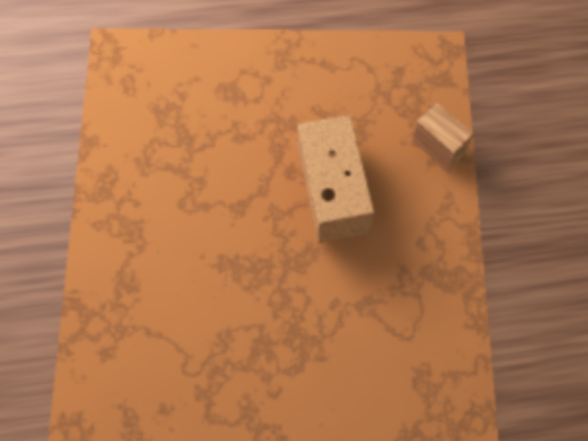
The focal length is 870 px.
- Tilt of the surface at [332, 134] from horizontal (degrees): 0 degrees
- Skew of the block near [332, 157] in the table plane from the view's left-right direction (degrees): 79 degrees
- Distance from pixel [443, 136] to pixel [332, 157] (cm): 9.0cm
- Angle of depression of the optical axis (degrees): 71 degrees
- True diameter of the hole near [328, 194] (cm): 1.1cm
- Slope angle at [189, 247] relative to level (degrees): 0 degrees
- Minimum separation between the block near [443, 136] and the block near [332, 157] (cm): 5.1cm
